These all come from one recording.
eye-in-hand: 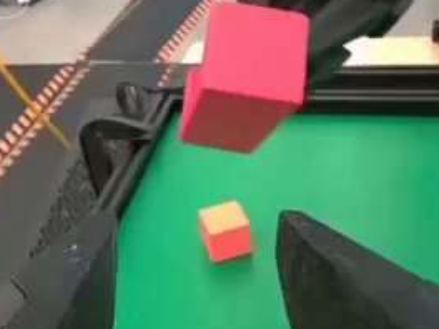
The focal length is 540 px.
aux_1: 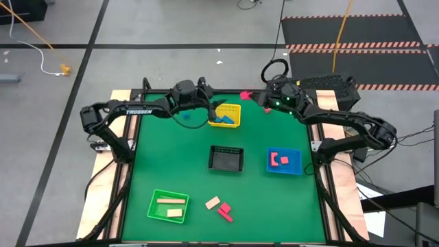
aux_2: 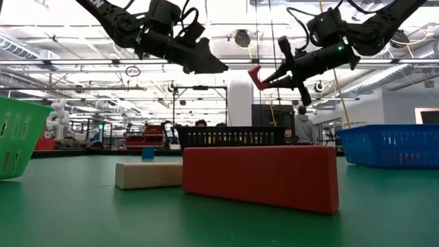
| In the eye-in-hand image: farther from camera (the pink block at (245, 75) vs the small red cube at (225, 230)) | the small red cube |
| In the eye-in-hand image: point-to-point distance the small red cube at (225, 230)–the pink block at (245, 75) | 9.7 inches |
